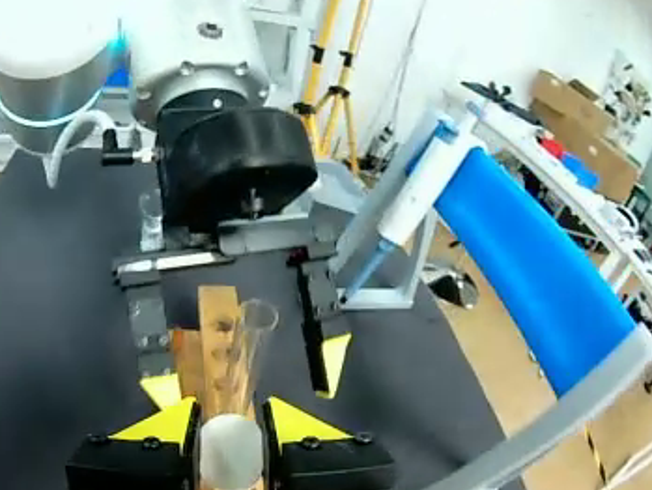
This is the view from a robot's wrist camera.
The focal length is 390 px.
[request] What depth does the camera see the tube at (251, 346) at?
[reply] 20.2 centimeters.
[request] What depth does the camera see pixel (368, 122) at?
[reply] 267.2 centimeters.
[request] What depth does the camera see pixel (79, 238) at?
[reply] 45.7 centimeters.
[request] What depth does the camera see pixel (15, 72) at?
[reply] 18.4 centimeters.
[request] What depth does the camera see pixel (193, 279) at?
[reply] 46.9 centimeters.
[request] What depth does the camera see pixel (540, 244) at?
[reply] 25.4 centimeters.
